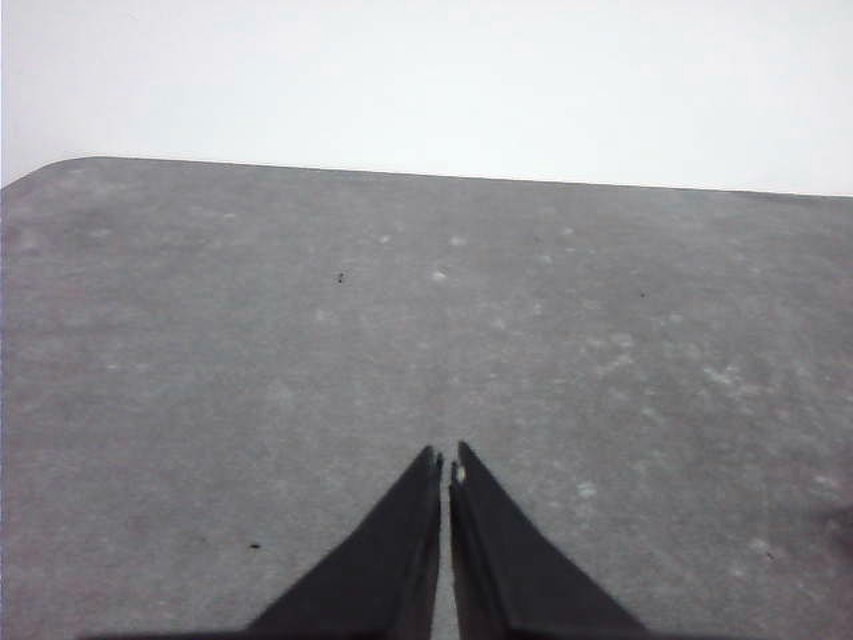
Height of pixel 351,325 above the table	0 centimetres.
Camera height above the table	21 centimetres.
